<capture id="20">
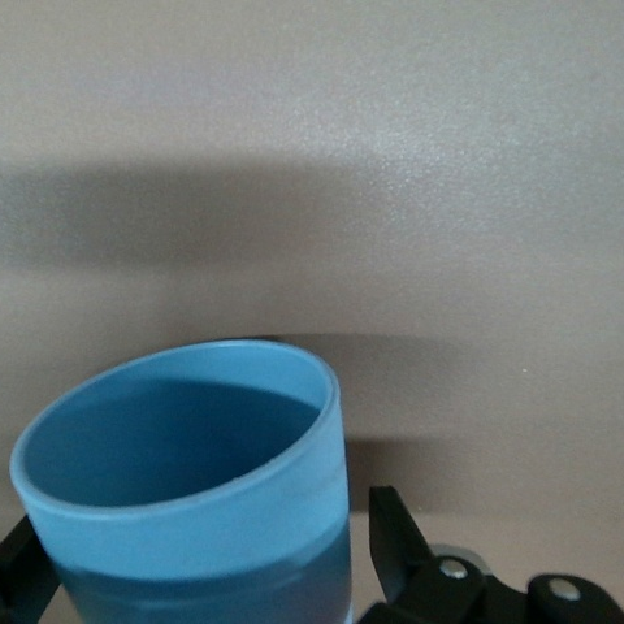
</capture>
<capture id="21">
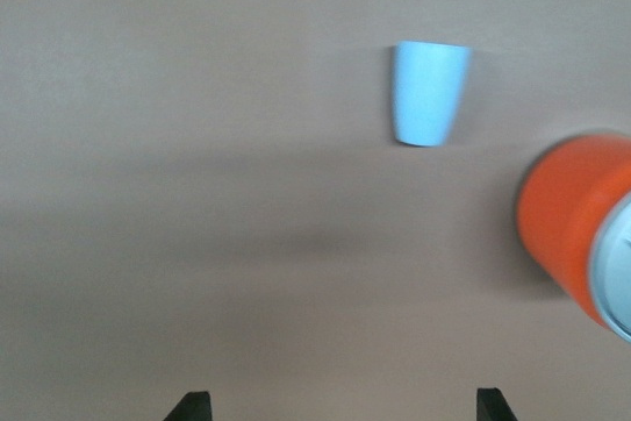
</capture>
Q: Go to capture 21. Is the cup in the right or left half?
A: right
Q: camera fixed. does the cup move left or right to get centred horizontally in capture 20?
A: right
